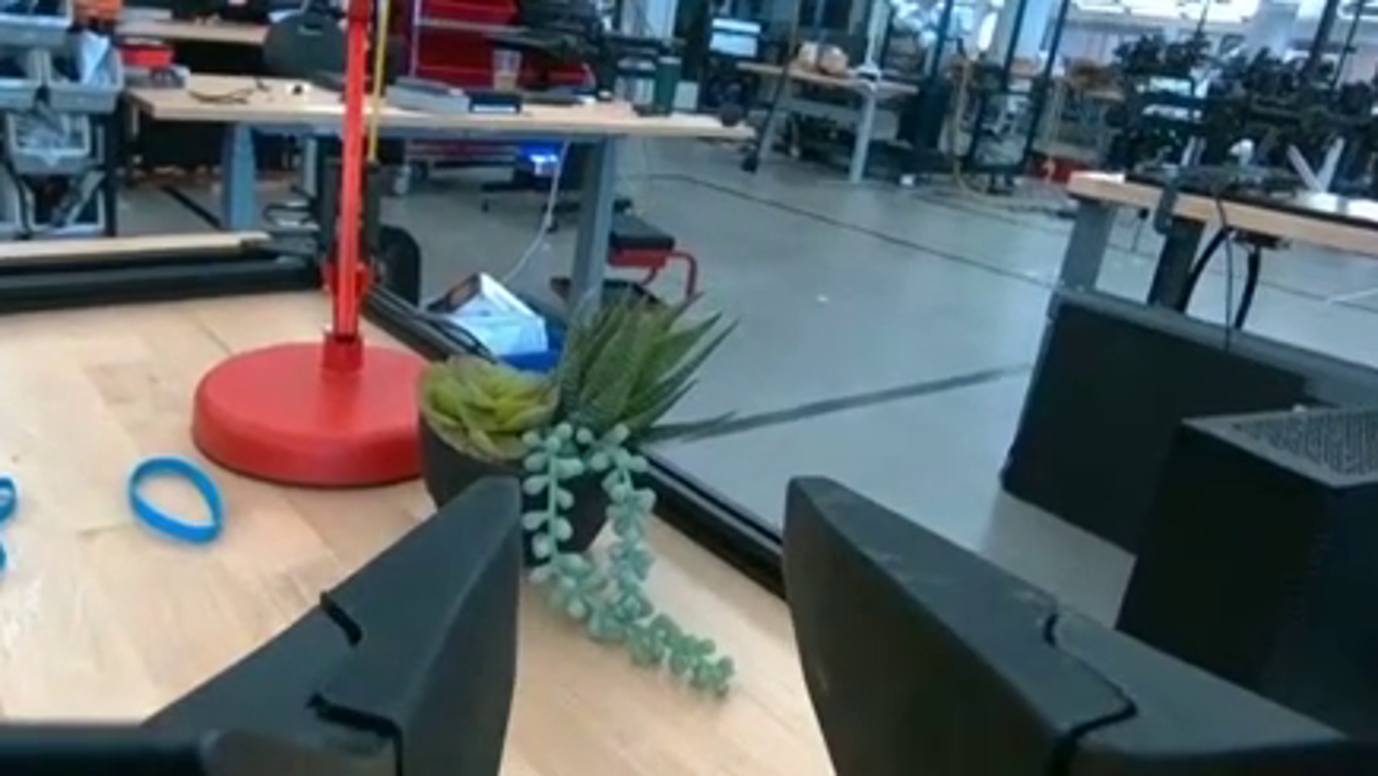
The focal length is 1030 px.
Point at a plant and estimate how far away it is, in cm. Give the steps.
Position in the image: (486, 400)
Edge pixels: (422, 391), (543, 427)
Size in the image = sqrt((543 - 422)**2 + (427 - 391)**2) = 126 px
Physical size ~ 5.7 cm
Distance from the camera = focal length * physical size / size in the image = 1030 * 5.7 / 126 = 46.6 cm
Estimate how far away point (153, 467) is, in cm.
50.1
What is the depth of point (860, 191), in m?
5.379
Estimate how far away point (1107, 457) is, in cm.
244.2
